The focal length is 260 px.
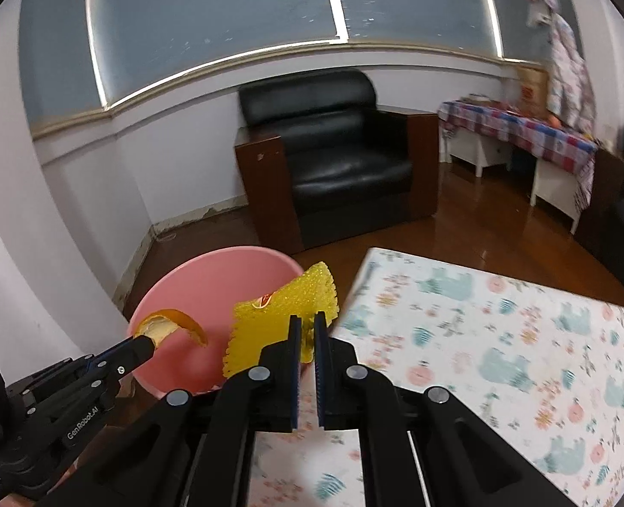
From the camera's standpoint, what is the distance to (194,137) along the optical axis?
56.97 inches

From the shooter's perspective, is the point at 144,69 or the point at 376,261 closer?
the point at 376,261

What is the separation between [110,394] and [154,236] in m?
1.86

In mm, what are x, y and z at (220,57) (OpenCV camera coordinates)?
(-543, -1184, 1201)

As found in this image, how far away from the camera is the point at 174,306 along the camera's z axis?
33.0 cm

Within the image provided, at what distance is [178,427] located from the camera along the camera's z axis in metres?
0.05

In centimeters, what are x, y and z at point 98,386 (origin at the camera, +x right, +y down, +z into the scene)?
(-11.1, 7.0, 9.1)

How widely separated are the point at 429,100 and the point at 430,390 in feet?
7.05

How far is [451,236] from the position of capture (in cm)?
114.6

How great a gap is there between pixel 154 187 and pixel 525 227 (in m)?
2.32

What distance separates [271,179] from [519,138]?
4.842ft

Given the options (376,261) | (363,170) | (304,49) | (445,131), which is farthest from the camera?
(445,131)

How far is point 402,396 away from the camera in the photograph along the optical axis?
0.07 metres

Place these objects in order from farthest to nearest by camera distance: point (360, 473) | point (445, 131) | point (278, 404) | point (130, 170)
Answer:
point (445, 131)
point (130, 170)
point (360, 473)
point (278, 404)

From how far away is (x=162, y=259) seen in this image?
1395 mm

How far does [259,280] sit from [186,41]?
1.64 meters

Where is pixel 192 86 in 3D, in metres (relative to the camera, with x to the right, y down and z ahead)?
(-0.709, -1.005, 1.230)

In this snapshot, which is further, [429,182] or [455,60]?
[455,60]

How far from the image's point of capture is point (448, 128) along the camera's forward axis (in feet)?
5.70

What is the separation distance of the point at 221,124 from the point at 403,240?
127.3cm

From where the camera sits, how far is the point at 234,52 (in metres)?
1.20

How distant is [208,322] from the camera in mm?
373

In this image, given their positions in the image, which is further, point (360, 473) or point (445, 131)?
point (445, 131)
